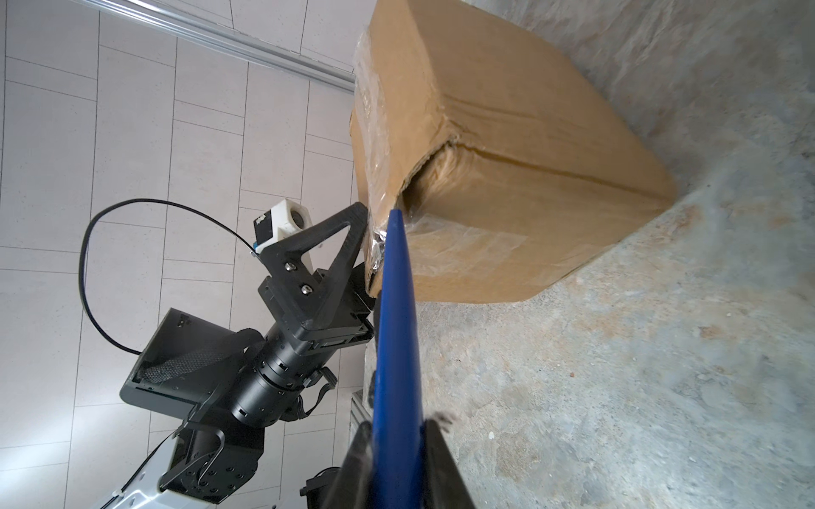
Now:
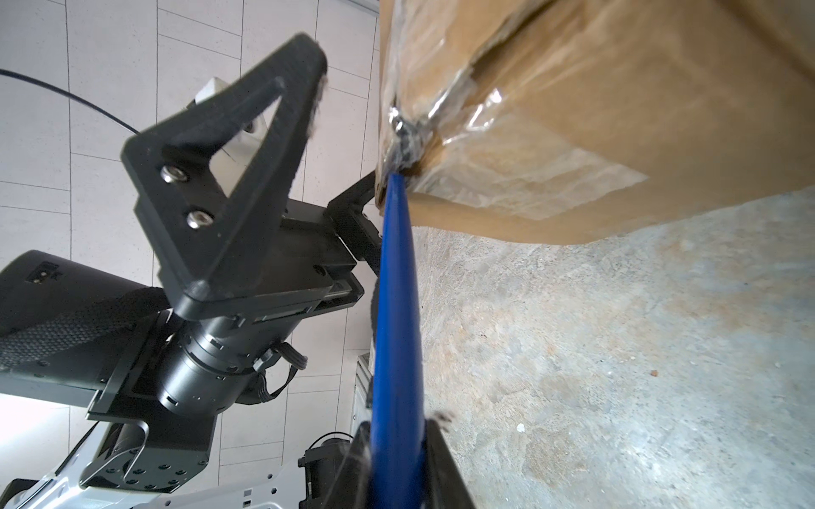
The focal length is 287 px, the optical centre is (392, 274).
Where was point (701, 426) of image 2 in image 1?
[602, 409]
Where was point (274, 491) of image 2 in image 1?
out of view
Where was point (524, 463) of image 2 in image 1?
[496, 466]
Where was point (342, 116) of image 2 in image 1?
[331, 176]
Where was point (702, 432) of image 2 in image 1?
[602, 414]
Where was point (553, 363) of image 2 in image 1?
[509, 377]
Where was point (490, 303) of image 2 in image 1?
[461, 332]
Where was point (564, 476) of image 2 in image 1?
[525, 469]
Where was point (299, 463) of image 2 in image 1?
[301, 493]
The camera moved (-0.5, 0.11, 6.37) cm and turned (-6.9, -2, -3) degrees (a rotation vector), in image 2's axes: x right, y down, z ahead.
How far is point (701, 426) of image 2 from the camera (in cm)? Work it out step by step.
In image 1: (602, 409)
Lens distortion: small, but non-square pixels can throw off triangulation
Estimated depth ~ 14.7 cm
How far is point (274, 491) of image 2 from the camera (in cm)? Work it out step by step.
In image 1: out of view, so can't triangulate
Estimated depth ~ 34.1 cm
